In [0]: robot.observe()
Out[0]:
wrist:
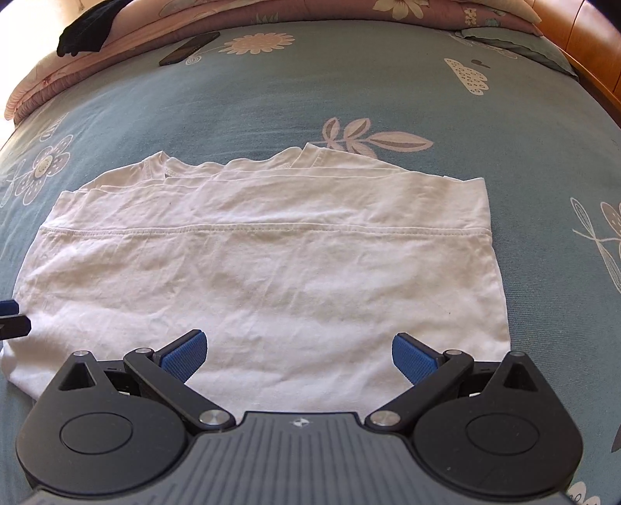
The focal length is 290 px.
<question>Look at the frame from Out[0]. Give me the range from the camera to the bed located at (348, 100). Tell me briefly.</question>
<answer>Somewhere near 0.304 meters.</answer>
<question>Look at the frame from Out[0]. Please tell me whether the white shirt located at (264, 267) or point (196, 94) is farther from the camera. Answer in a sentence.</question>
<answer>It would be point (196, 94).</answer>
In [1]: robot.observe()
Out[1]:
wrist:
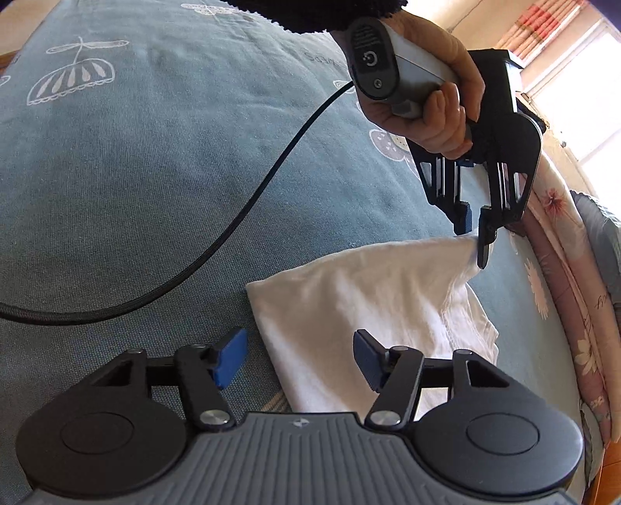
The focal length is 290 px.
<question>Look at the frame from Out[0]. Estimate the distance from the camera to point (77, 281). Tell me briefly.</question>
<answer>0.213 meters from the camera.</answer>
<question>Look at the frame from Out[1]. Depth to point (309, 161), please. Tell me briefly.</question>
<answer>Approximately 0.268 meters.</answer>
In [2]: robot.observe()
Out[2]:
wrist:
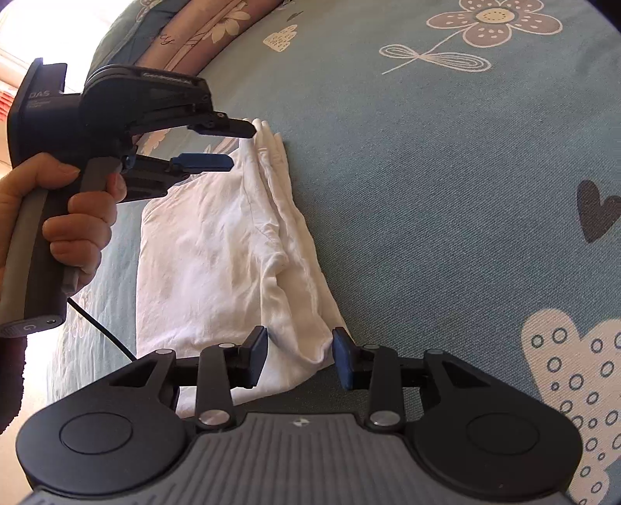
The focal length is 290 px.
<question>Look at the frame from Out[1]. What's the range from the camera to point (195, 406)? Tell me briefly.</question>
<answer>Maybe 0.061 meters.</answer>
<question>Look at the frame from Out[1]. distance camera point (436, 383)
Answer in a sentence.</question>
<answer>The depth is 0.085 meters.</answer>
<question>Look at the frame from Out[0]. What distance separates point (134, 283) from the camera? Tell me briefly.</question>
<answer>Depth: 0.209 meters.</answer>
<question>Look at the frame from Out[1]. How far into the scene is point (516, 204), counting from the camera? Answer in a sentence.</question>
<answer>I'd estimate 0.185 meters.</answer>
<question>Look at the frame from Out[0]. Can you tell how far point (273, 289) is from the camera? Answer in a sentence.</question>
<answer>The depth is 0.195 meters.</answer>
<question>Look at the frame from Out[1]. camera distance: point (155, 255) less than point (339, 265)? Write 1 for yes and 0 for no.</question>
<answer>1</answer>
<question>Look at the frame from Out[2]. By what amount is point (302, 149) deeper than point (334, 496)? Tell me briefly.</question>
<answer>Around 0.219 meters, I think.</answer>
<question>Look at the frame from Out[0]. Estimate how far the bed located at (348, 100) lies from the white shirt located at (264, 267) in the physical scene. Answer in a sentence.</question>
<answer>They're about 0.239 meters apart.</answer>
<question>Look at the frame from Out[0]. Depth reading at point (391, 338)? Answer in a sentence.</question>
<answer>It's 0.166 meters away.</answer>
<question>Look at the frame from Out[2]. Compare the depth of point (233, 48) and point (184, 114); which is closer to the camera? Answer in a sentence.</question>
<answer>That would be point (184, 114).</answer>
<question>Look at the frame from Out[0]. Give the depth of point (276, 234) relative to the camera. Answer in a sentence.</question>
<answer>It's about 0.215 meters away.</answer>
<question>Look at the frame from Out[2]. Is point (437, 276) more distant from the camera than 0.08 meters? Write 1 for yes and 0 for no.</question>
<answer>1</answer>
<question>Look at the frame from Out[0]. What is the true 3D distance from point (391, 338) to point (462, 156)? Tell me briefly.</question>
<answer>About 0.210 meters apart.</answer>
